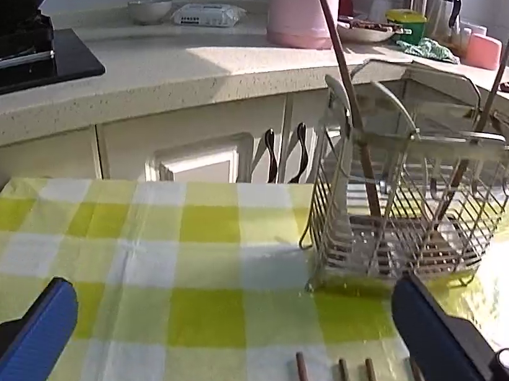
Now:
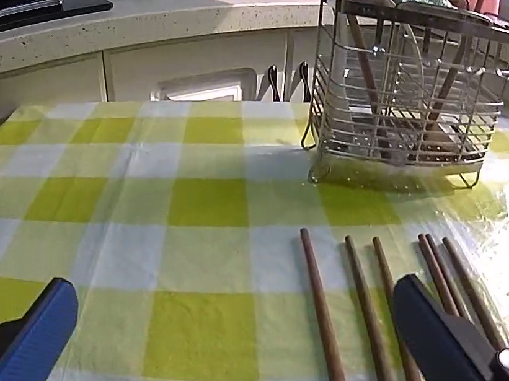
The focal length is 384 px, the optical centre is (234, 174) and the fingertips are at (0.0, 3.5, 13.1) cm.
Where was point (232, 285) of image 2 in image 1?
out of view
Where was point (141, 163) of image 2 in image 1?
[138, 267]
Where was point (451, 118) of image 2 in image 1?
[453, 212]
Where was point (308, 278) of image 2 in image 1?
out of view
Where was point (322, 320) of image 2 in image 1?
out of view
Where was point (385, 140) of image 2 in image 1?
[384, 251]
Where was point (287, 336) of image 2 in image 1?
out of view
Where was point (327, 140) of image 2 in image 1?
[327, 254]
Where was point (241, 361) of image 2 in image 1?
out of view
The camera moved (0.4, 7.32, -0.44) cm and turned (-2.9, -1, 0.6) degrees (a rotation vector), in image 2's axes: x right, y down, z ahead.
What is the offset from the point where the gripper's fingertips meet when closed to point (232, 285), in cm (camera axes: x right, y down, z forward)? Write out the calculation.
Same point in image 1: out of view, so can't triangulate
Depth by eye: about 21.6 cm
Right of the camera: about -0.1 cm
Down from the camera: about 6.5 cm
Offset = (right, down, depth) - fingertips = (-0.1, 6.5, 21.6) - (0.0, 3.5, 13.1) = (-0.1, 3.0, 8.5) cm
Between the fingers? no
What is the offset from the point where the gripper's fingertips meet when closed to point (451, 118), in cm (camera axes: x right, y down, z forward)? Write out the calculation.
Same point in image 1: (453, 212)
Lens distortion: too large to triangulate
Depth by eye: about 28.4 cm
Right of the camera: about 18.3 cm
Down from the camera: about -4.8 cm
Offset = (right, down, depth) - fingertips = (18.3, -4.8, 28.4) - (0.0, 3.5, 13.1) = (18.3, -8.3, 15.3) cm
Between the fingers? no
